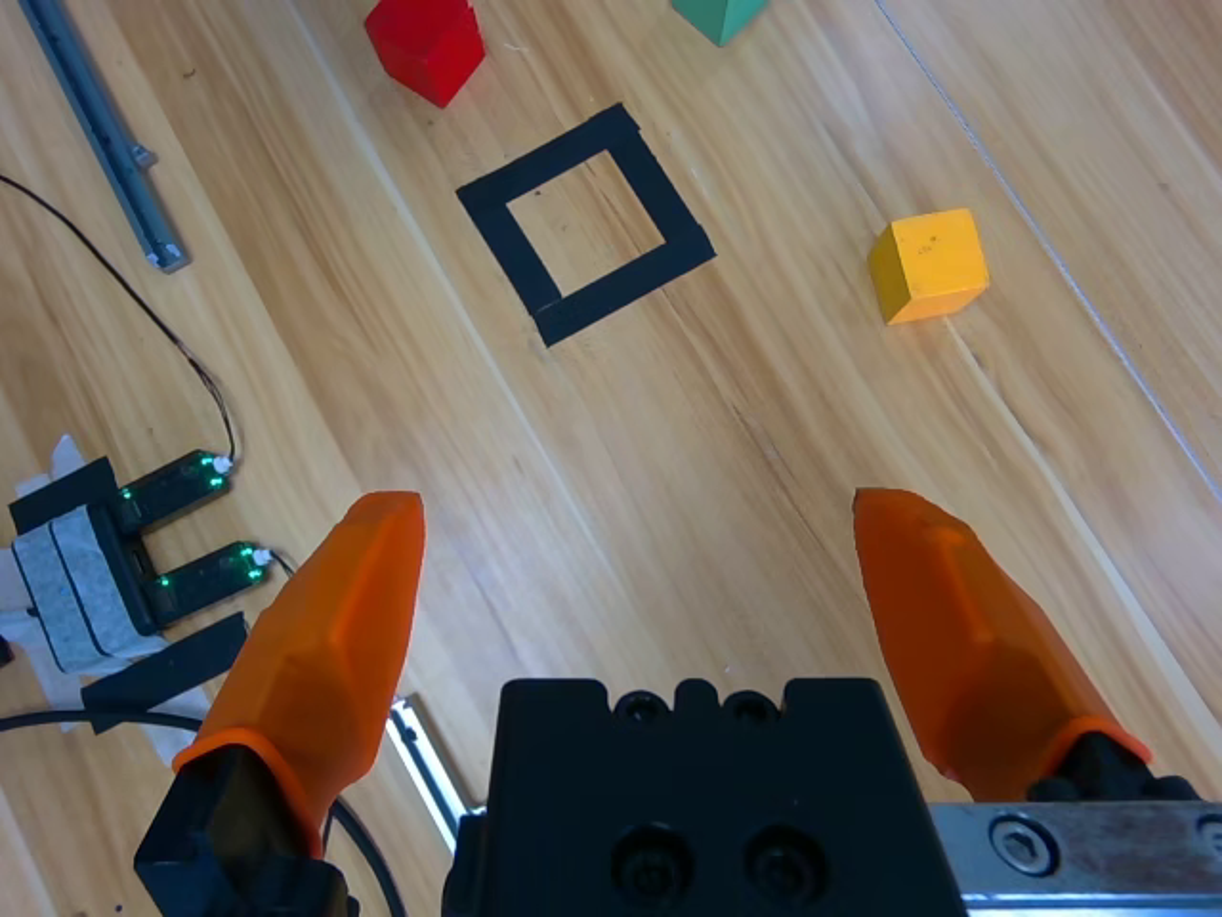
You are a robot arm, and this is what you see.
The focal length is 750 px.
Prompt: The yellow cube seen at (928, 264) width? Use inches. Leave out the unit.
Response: 2.1

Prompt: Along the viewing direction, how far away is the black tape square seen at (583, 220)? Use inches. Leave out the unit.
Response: 15.7

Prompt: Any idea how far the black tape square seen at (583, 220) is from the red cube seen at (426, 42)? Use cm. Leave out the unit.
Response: 11.5

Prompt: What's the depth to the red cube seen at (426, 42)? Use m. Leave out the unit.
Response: 0.370

